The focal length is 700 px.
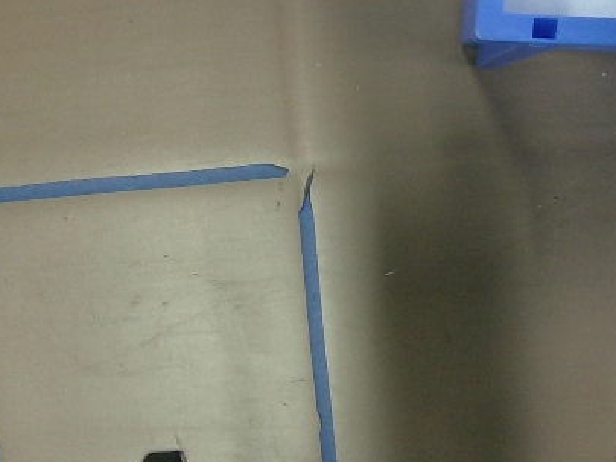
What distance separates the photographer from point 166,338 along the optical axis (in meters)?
0.48

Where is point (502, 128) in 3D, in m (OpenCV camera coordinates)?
(0.122, -0.065, 0.440)

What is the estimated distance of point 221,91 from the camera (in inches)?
17.75

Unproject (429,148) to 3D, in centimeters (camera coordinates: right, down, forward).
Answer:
(7.7, -5.3, 44.5)

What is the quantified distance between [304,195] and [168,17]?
141mm

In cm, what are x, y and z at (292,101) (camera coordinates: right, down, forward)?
(-1.0, -8.2, 44.8)

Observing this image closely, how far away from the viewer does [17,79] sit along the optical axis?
460mm

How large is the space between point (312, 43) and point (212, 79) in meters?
0.07

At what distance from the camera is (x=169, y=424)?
48.9 centimetres

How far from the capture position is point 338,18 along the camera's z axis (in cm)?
43.8

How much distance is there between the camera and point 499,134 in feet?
1.45

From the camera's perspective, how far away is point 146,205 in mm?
466

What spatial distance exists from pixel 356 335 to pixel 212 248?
0.367ft

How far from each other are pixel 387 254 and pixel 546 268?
103mm

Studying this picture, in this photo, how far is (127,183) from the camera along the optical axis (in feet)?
1.53

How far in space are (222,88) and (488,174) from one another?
178mm

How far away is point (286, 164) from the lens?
0.46m

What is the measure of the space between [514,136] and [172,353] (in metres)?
0.27
